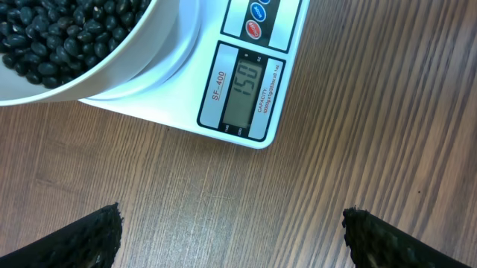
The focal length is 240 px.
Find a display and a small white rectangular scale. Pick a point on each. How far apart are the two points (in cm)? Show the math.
Display: pixel (247, 77), depth ≈ 18.8 cm
Small white rectangular scale: pixel (219, 100), depth ≈ 18.7 cm
Offset across the image ≈ 2.8 cm
Depth offset = 18.8 - 18.7 = 0.1 cm
Total distance = √(offset across the image² + depth offset²) = √(2.8² + 0.1²) = 2.8 cm
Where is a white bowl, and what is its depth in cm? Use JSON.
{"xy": [130, 58], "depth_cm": 11.5}
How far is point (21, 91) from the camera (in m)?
0.14
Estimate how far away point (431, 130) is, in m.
0.20
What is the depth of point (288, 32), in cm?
18.9
